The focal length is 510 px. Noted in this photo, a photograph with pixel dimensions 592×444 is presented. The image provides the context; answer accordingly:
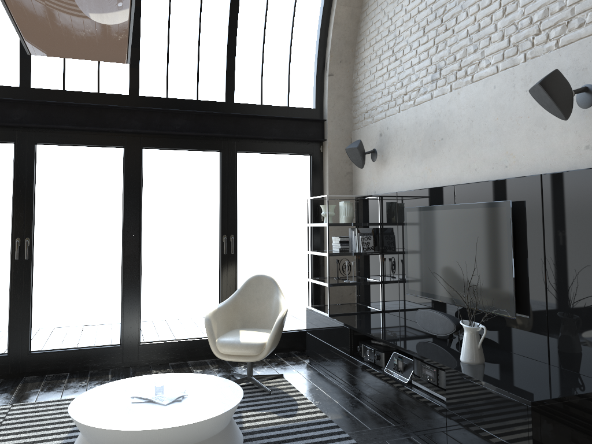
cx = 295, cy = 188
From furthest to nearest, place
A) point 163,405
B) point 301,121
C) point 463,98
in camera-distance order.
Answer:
point 301,121, point 463,98, point 163,405

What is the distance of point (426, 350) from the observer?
350 cm

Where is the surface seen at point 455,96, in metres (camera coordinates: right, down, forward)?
(1.30, -0.75, 4.19)

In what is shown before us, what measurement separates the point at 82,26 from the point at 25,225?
16.5ft

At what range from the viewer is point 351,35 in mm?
5918

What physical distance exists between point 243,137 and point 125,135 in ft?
4.09

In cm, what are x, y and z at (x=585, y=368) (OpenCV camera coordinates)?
(164, 101, 289)

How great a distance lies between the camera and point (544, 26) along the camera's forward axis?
10.9 ft

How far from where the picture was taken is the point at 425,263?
428cm

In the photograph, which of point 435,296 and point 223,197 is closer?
point 435,296

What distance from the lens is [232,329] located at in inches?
188

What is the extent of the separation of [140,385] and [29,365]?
1.95 m

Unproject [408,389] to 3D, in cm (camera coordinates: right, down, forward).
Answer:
(77, 137, 350)

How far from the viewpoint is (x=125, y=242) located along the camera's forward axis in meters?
5.22

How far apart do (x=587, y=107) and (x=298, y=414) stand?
9.37 ft

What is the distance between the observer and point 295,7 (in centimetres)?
577

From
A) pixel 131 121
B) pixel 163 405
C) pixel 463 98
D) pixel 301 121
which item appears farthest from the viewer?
pixel 301 121

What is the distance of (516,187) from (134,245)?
3674 mm

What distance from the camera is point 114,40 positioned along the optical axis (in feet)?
1.90

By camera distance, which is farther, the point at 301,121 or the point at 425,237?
the point at 301,121

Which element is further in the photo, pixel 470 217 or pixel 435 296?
pixel 435 296

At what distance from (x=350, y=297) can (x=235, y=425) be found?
8.90ft

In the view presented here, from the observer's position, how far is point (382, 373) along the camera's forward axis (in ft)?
12.7
